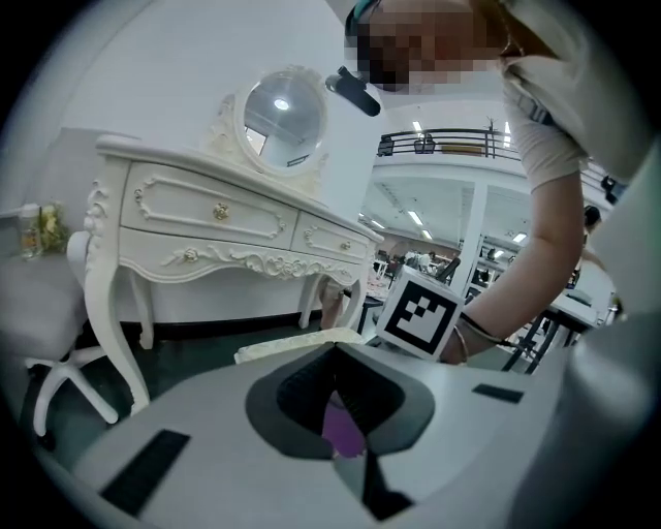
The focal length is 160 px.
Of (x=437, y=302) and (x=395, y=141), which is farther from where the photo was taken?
(x=395, y=141)

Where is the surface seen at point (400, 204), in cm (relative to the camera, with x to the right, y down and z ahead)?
(221.4, -194.2, 454.4)

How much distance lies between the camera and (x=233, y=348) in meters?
0.700

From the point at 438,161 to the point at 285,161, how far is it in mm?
2938

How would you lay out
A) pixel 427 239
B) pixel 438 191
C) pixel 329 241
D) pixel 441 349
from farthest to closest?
pixel 427 239, pixel 438 191, pixel 329 241, pixel 441 349

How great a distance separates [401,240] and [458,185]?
4.185 metres

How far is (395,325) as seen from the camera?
12.9 centimetres

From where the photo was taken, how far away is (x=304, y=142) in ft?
2.468

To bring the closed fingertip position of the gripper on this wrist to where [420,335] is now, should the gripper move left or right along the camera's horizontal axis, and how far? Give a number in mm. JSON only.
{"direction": "right", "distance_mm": 72}

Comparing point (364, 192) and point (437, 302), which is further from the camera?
point (364, 192)

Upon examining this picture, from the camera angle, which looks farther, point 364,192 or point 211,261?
point 364,192

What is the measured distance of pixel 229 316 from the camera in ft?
2.498

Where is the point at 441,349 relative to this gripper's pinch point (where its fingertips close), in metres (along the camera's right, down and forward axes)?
(0.092, 0.024, 0.003)

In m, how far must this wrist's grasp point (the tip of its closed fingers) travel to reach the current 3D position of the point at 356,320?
0.798

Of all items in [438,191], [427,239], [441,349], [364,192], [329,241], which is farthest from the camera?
[427,239]

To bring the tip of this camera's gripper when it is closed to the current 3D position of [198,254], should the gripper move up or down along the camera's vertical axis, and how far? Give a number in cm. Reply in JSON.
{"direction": "up", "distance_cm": 7.4}

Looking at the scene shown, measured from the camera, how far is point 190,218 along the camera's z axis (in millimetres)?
229

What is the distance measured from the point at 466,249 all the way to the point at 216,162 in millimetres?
2911

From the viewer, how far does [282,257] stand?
0.423m

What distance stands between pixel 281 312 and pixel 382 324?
1001 millimetres

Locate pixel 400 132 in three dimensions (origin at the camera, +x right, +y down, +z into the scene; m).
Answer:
(1.667, -3.182, 2.890)

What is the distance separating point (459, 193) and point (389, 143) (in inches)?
81.23

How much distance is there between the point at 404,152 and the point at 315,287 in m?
3.756

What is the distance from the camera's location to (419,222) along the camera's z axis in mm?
5005

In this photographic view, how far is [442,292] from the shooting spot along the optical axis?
11.9cm

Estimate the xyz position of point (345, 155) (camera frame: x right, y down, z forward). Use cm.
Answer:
(10.1, -75.7, 94.4)

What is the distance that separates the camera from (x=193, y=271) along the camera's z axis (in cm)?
26.1
